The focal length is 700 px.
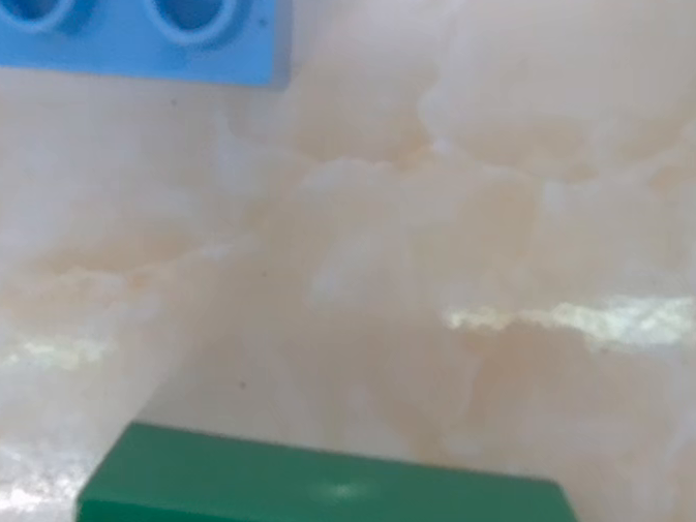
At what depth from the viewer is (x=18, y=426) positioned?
0.339 ft

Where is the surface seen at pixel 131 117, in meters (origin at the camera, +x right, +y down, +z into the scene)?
(-0.030, -0.018, 0.094)

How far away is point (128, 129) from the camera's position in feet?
0.311

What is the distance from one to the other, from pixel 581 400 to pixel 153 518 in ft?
0.197

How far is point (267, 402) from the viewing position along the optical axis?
0.334ft

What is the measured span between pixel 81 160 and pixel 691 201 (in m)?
0.084

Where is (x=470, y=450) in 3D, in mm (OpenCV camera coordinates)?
(18, 26, 102)

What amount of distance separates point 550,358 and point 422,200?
28 millimetres

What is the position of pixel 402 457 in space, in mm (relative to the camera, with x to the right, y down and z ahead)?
(8, 27, 103)

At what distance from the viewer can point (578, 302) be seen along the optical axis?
98 millimetres

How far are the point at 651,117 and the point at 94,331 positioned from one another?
82 millimetres

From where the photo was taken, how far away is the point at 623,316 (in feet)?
0.322

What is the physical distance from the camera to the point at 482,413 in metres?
0.101

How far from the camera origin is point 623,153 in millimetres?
94

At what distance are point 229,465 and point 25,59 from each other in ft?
0.173

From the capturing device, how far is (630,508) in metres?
0.103

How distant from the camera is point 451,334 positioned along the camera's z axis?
0.325 ft
